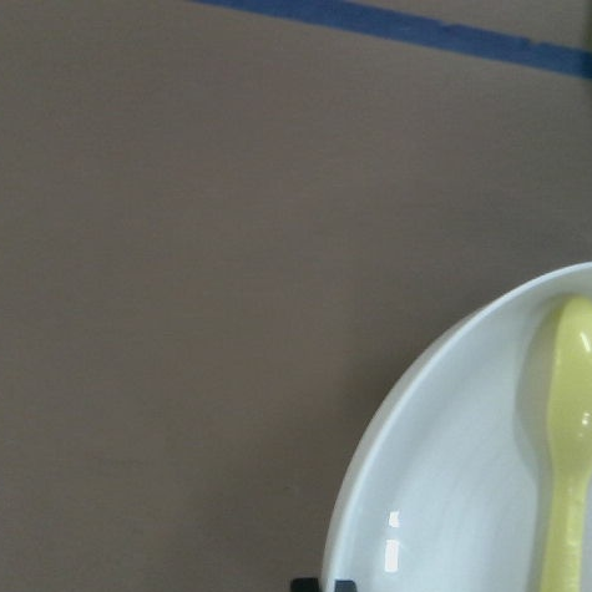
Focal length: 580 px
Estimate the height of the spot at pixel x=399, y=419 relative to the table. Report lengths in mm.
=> 34 mm.
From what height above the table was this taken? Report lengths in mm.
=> 192 mm.
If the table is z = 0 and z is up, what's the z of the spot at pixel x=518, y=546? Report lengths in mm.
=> 24 mm.
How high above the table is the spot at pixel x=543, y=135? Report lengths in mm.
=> 0 mm.
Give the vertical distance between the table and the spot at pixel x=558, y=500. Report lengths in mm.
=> 26 mm.
